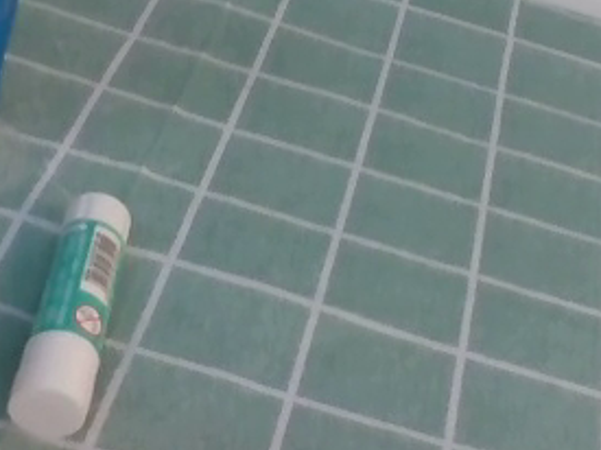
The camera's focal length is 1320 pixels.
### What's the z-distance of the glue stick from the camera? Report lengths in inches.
It's about 14 in away.

